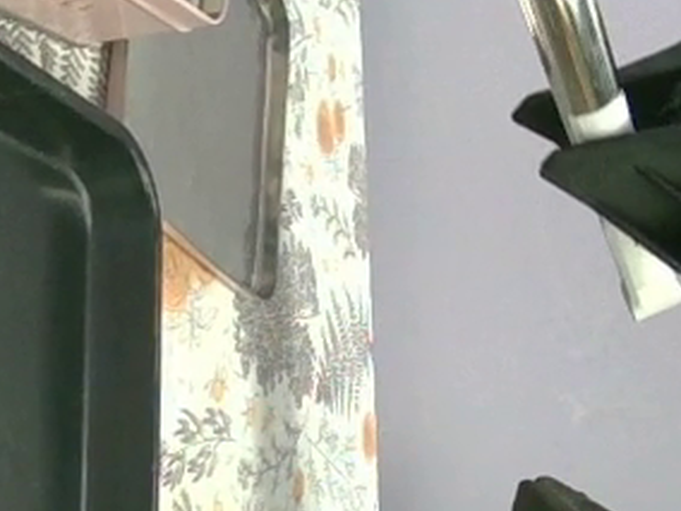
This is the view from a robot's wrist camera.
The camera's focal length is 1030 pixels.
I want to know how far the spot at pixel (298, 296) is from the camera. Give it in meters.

0.656

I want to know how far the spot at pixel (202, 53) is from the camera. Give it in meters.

0.523

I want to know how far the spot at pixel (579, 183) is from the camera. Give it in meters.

0.415

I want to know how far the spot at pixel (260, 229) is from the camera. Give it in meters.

0.580

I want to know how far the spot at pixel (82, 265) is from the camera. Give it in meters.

0.393

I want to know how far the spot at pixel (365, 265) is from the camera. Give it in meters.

0.828

